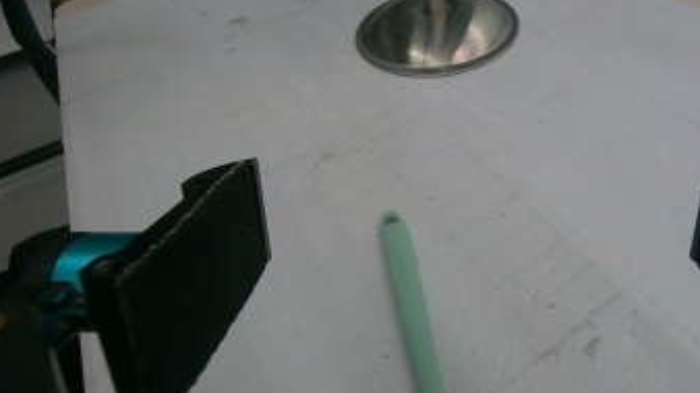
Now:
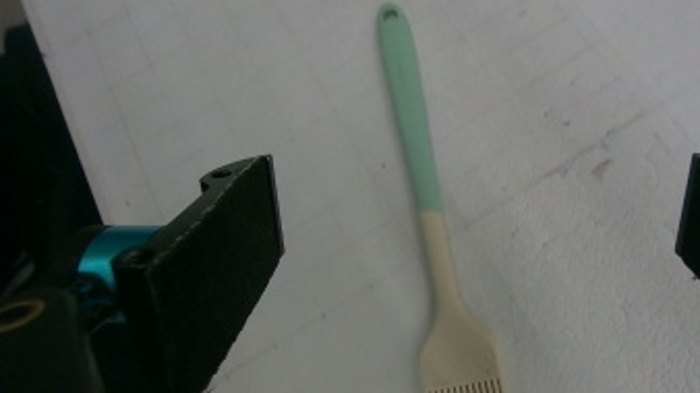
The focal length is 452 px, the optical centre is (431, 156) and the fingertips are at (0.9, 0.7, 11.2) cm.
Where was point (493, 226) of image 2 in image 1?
out of view
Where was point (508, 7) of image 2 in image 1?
[490, 211]
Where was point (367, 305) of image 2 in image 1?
out of view
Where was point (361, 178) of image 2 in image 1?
[364, 370]
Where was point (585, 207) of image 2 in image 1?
[583, 388]
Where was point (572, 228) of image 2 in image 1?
out of view
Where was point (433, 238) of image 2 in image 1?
out of view
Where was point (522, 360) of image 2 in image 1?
out of view
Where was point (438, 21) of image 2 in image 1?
[432, 225]
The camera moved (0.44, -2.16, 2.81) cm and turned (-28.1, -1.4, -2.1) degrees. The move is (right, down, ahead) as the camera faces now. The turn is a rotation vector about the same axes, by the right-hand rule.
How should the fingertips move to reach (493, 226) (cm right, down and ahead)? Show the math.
In image 1: out of view, so can't triangulate
Depth ≈ 19.3 cm
Right of the camera = (x − centre x) × depth ÷ focal length = (493 − 431) × 19.3 ÷ 452 = 2.6 cm
Down from the camera = (y − centre y) × depth ÷ focal length = (226 − 156) × 19.3 ÷ 452 = 3.0 cm
From the fingertips = (right, down, depth) − fingertips = (2.6, 3.0, 19.3) − (0.9, 0.7, 11.2) = (1.7, 2.3, 8.1) cm
Between the fingers? no
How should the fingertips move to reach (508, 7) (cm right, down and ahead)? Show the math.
In image 1: (490, 211)
Lens distortion: small, but there's too little parallax to triangulate reliably
Depth ≈ 22.0 cm
Right of the camera = (x − centre x) × depth ÷ focal length = (508 − 431) × 22.0 ÷ 452 = 3.7 cm
Down from the camera = (y − centre y) × depth ÷ focal length = (7 − 156) × 22.0 ÷ 452 = -7.3 cm
From the fingertips = (right, down, depth) − fingertips = (3.7, -7.3, 22.0) − (0.9, 0.7, 11.2) = (2.8, -8.0, 10.8) cm
Between the fingers? no
